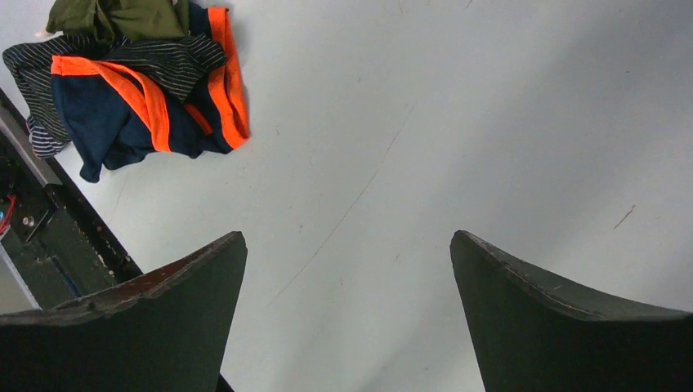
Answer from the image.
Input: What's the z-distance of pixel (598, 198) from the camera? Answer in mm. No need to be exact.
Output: 296
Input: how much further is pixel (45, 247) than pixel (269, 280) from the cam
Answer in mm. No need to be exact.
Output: 99
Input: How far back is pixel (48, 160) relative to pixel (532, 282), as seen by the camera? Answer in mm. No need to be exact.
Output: 413
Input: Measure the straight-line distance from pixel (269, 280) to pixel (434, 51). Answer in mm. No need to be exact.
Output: 292
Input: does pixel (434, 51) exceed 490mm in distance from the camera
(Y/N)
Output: N
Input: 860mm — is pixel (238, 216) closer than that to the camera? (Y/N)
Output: Y
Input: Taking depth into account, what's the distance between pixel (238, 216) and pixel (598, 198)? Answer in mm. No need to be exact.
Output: 353
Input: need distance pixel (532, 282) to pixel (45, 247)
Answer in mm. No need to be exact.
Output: 608
